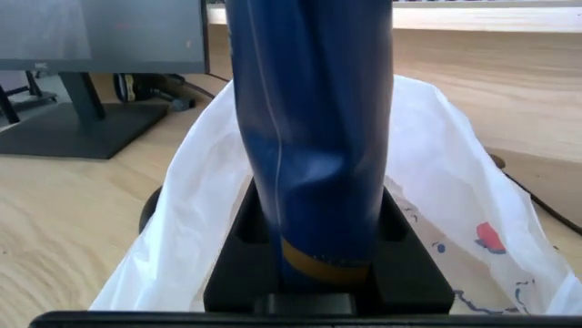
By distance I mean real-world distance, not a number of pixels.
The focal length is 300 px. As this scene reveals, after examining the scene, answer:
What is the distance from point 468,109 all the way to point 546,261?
257 millimetres

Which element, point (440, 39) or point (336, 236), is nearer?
point (336, 236)

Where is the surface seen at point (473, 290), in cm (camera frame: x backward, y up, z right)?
(-22.2, -9.4, 13.8)

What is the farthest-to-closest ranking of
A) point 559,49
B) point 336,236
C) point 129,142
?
point 129,142
point 559,49
point 336,236

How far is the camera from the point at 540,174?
13.97 inches

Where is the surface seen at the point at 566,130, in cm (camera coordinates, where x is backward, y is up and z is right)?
(-35.7, 4.1, 33.5)

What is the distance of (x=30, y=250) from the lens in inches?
10.98

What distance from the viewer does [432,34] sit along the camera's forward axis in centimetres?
35.9

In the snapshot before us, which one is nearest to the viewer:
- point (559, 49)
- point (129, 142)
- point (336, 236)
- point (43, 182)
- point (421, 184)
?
point (336, 236)

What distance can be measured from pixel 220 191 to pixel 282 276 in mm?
189

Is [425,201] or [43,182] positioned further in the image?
[43,182]

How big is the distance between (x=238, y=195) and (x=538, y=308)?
0.732ft

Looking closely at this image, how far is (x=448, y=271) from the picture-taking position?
9.42 inches

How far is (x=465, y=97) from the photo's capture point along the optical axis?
0.39 metres

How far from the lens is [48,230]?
11.79 inches

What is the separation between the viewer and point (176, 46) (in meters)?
0.39

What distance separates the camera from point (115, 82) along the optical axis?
586mm

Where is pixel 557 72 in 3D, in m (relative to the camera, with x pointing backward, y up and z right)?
(-0.332, 0.104, 0.301)

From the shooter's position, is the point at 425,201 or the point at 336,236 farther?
the point at 425,201

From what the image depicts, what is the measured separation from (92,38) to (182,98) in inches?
6.83

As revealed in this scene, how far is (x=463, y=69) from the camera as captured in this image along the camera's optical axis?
369 millimetres

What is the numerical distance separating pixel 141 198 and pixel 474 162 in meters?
0.33

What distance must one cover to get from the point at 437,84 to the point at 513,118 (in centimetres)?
10.2
